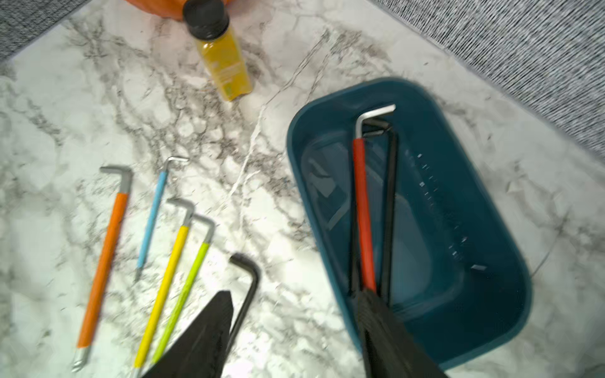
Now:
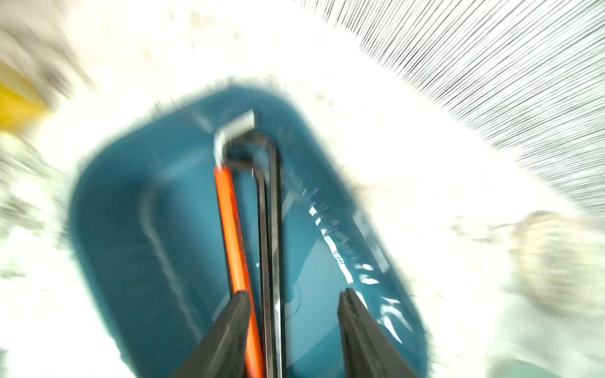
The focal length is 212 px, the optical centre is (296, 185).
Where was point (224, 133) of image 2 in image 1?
[365, 116]
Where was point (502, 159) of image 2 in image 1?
out of view
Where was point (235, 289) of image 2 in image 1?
[361, 228]
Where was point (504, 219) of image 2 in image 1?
out of view
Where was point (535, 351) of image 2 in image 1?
out of view
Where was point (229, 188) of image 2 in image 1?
[364, 157]
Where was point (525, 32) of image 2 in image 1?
out of view
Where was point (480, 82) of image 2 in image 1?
out of view
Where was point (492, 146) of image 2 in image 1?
out of view
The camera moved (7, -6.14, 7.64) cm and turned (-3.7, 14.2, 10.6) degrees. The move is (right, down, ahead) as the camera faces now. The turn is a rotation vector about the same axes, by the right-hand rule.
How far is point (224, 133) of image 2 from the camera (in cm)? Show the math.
Same point in image 1: (365, 116)
Lens distortion: small
With the camera's turn undone = (365, 116) rotated by (3.7, -14.2, -10.6) degrees = (297, 97)
Shift in x = 297 - 224 = 73 px
Pixels from centre = 297 - 296 = 1 px
Depth = (focal length × move right - pixels from centre × move ahead) / shift = (212 × 7 - 1 × 7.64) / 73 = (1484 - 7.64) / 73 = 1476.36 / 73 = 20.2 cm
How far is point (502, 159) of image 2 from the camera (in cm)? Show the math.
Same point in image 1: out of view, so can't triangulate
Estimated depth ≈ 26.3 cm
